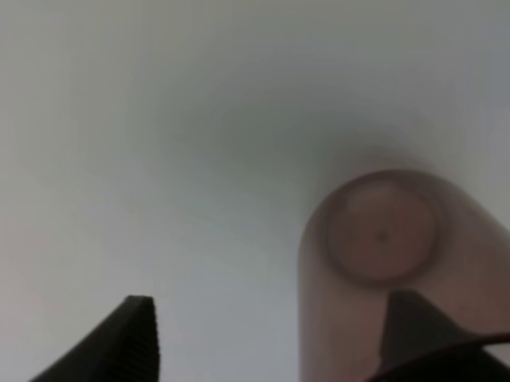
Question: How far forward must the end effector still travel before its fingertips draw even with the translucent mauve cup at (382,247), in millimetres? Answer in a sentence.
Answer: The approach depth from the fingertips to the translucent mauve cup at (382,247) is about 61 mm.

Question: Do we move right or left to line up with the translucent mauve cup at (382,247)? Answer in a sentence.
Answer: Measured against the claw, the translucent mauve cup at (382,247) lies right.

